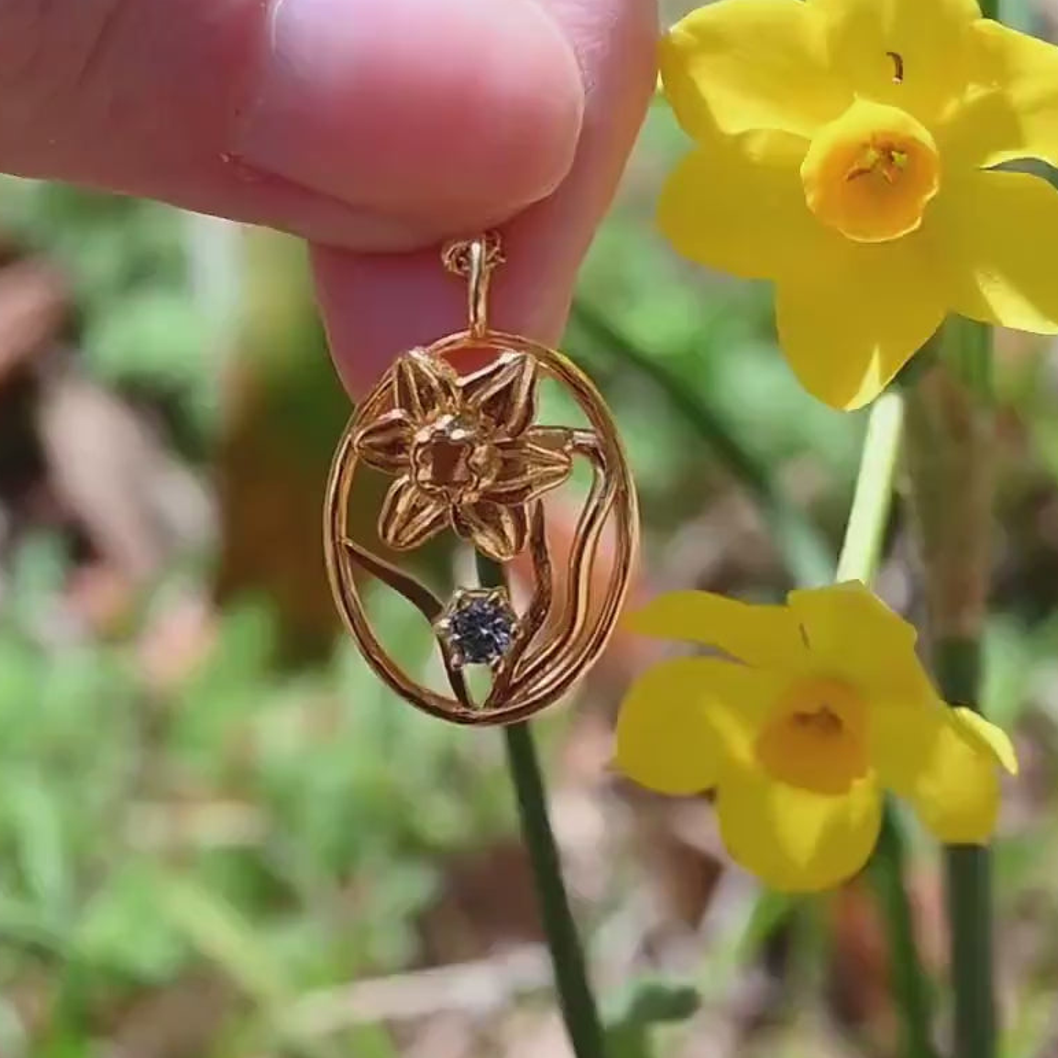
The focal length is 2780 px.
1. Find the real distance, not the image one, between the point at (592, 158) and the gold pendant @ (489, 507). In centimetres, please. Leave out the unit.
2.3
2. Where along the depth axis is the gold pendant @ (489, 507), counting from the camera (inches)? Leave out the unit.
5.2
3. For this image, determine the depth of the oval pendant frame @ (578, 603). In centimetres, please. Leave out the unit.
13.5
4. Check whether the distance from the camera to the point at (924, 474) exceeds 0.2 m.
no
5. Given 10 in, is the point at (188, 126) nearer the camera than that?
yes
